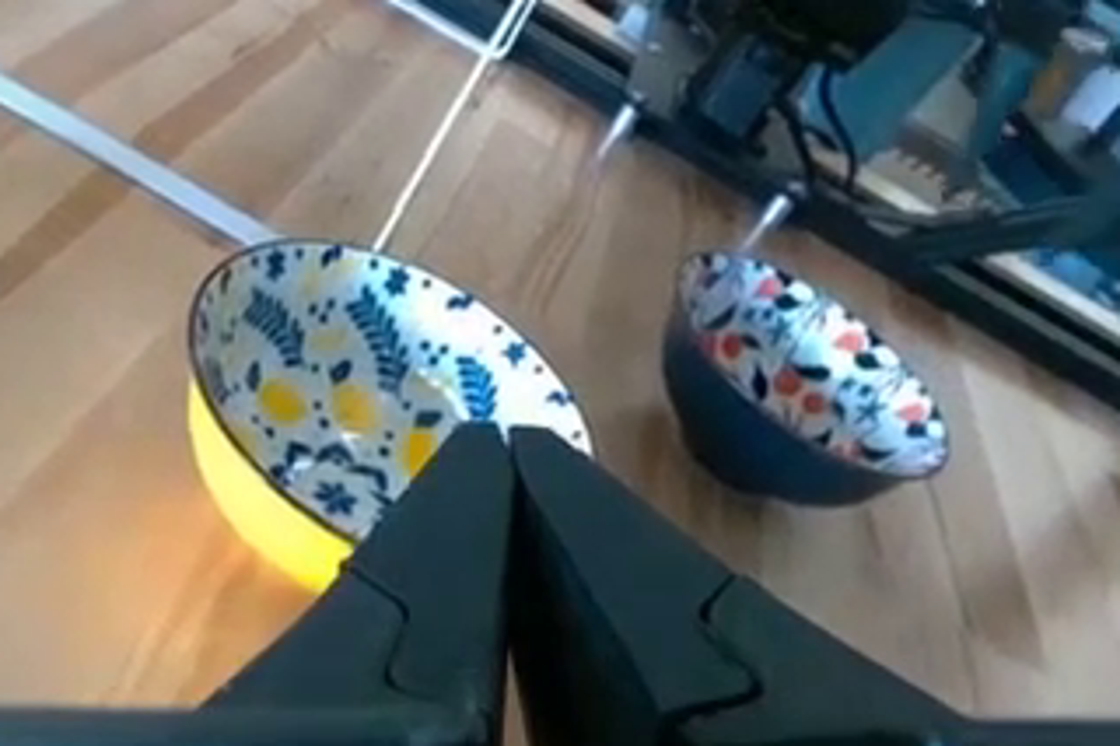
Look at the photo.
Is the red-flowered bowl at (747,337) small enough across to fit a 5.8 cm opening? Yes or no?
No
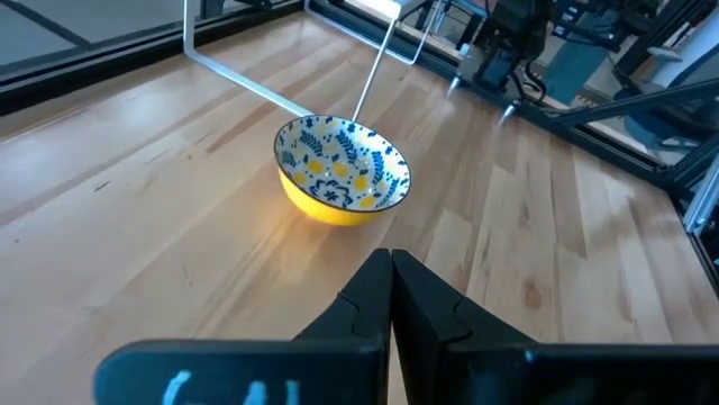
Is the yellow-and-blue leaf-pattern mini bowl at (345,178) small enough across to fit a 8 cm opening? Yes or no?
No
